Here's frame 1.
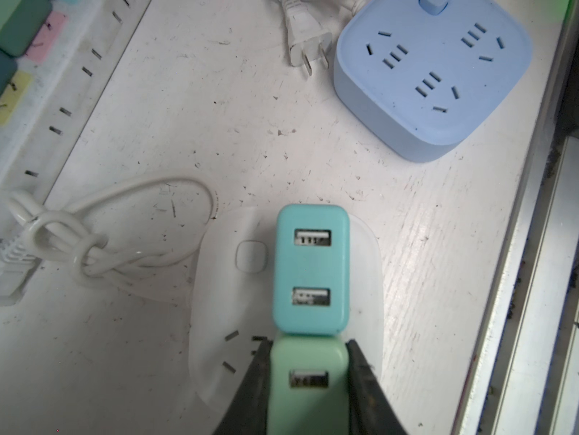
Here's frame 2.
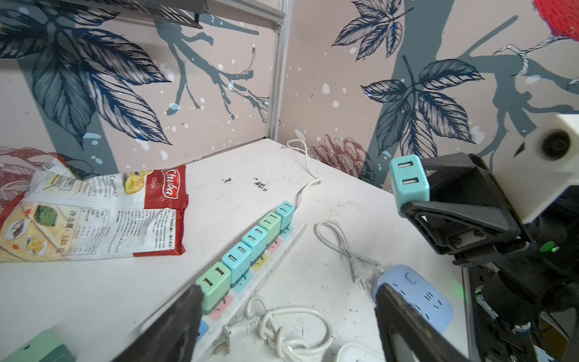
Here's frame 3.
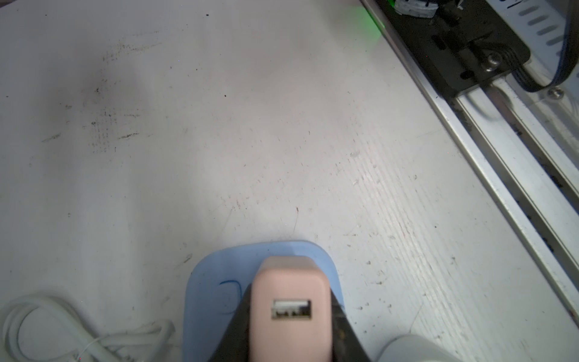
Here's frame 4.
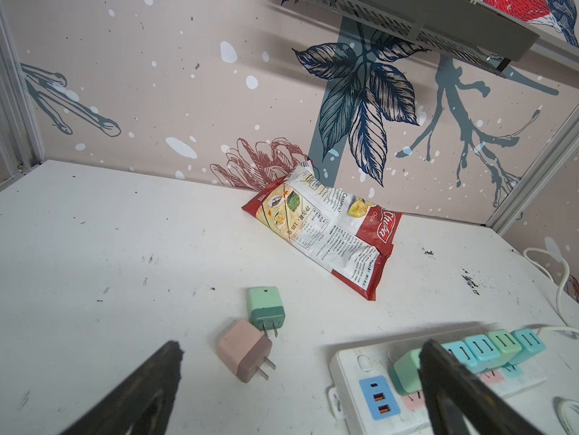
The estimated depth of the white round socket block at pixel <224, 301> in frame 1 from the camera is 0.129 meters.
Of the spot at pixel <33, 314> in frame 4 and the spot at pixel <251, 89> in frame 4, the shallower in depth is the spot at pixel <33, 314> in frame 4.
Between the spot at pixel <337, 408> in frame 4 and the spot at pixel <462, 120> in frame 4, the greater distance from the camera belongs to the spot at pixel <462, 120> in frame 4.
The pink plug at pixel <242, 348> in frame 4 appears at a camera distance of 0.261 meters.
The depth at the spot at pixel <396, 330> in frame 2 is 0.077 meters.
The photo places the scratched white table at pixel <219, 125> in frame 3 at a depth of 0.187 meters.
